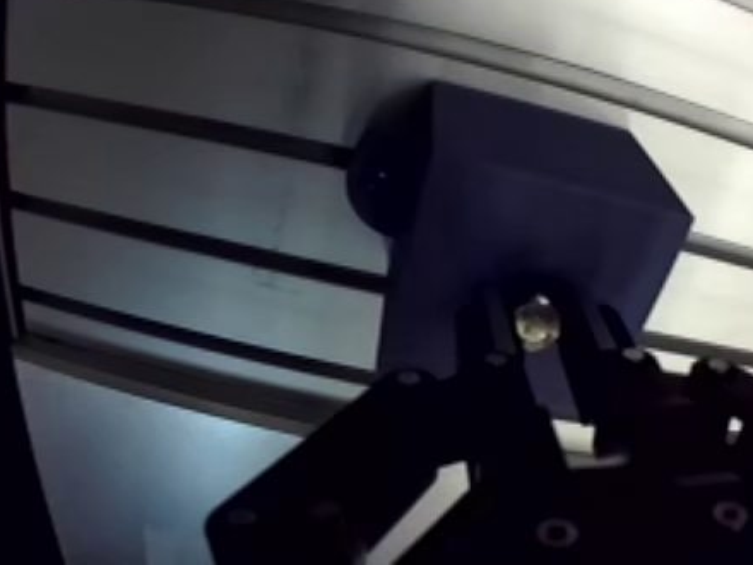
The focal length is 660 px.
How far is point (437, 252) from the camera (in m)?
0.174
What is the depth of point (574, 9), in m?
0.210
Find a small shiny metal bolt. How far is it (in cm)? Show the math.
Location: (536, 315)
Opposite edges: (536, 295), (536, 350)
Apparent span = 350 − 295 = 55 px
Physical span ≈ 1.5 cm
Distance = focal length × physical span / apparent span = 660 × 1.5 / 55 = 18.0 cm
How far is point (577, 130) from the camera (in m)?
0.209
